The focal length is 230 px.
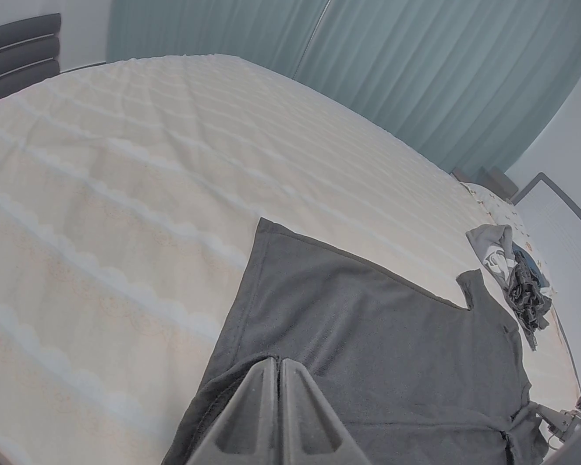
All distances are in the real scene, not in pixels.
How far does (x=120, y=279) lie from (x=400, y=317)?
294 millimetres

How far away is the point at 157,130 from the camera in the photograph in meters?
0.303

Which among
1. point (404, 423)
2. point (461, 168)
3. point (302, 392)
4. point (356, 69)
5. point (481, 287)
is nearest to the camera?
point (302, 392)

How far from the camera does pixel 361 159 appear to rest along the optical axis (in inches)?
23.18

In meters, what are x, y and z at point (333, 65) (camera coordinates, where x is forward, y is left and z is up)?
(1.264, -0.281, 1.059)

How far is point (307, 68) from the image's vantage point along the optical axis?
130.3 cm

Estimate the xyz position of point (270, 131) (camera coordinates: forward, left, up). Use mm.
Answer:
(460, 40, 213)

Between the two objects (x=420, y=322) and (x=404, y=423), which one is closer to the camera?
(x=404, y=423)

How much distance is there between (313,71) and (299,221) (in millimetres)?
1447

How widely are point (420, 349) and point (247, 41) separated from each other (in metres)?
1.765

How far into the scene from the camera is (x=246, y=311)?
0.180 metres

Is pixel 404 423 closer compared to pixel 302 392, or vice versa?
pixel 302 392

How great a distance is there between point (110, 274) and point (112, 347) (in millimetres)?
61

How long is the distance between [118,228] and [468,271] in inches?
24.12

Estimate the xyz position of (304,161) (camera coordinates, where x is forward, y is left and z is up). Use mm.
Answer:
(425, -27, 134)

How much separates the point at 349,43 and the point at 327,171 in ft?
4.261

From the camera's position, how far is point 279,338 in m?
0.175

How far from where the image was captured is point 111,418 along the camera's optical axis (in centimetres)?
9.0

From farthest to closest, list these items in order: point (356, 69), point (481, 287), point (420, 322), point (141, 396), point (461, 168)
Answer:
point (461, 168) → point (356, 69) → point (481, 287) → point (420, 322) → point (141, 396)

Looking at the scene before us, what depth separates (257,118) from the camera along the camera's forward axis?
1.598ft

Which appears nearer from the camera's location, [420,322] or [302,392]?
[302,392]

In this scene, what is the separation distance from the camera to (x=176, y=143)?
11.81 inches

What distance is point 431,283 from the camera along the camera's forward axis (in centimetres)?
34.1
